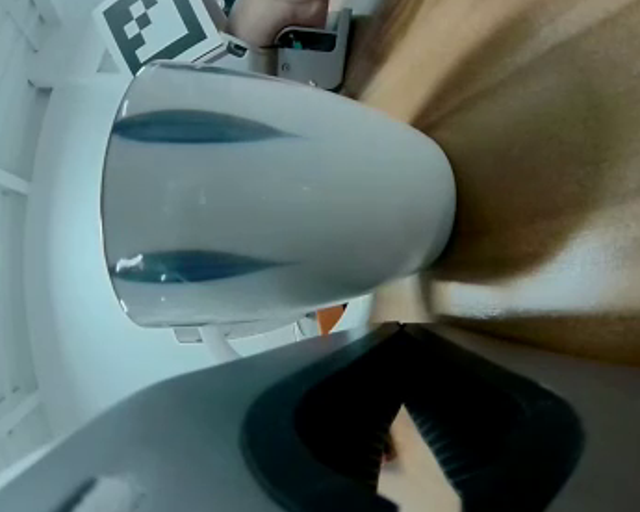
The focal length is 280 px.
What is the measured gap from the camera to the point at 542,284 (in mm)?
68

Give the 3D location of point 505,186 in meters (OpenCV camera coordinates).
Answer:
(0.060, -0.021, 0.076)

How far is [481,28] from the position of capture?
71 millimetres

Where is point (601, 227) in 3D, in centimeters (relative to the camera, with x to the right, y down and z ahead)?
(6.9, -0.3, 4.8)

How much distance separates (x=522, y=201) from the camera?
7.1cm

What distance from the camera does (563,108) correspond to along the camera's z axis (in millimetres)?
51

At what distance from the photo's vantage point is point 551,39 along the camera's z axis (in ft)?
0.154

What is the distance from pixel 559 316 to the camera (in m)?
0.063

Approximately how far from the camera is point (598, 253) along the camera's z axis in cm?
5.0

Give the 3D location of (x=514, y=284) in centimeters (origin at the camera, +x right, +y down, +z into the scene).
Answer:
(6.2, 1.2, 7.9)

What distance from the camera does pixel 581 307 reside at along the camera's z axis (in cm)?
5.6

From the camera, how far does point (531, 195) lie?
0.067m
